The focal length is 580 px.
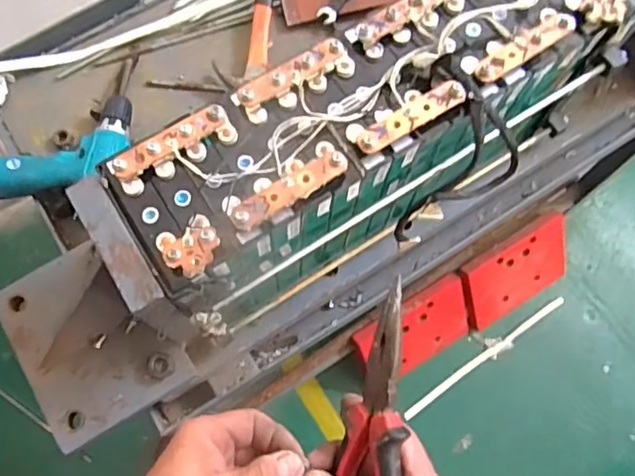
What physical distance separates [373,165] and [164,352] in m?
0.308

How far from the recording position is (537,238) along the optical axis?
137.1 cm

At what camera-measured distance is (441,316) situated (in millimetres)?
1361

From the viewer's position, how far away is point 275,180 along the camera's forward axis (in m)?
0.490

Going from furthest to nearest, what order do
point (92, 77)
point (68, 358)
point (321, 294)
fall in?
point (92, 77)
point (321, 294)
point (68, 358)

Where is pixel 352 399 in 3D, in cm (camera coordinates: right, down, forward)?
(2.4, 11.4, 41.4)

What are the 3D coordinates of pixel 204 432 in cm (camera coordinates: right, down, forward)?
(-7.6, 12.8, 38.2)

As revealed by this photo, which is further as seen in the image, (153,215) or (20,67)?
(20,67)

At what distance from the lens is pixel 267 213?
47.4 centimetres

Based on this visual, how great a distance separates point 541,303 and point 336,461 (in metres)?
1.190

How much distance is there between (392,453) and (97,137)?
57.3cm

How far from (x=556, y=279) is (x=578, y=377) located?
241 millimetres

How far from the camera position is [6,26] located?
1306 millimetres

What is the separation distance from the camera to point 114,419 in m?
0.609

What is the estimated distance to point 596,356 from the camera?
4.796ft

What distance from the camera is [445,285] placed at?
1.326 metres

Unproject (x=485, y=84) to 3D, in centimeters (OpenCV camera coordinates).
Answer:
(14.6, -13.5, 52.6)

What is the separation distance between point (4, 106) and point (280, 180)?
1.925ft

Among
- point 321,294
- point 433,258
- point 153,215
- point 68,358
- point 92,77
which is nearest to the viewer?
point 153,215

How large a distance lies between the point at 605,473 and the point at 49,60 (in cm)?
144.4

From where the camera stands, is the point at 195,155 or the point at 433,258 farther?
the point at 433,258

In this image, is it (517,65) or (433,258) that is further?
(433,258)

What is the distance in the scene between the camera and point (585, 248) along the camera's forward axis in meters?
1.519
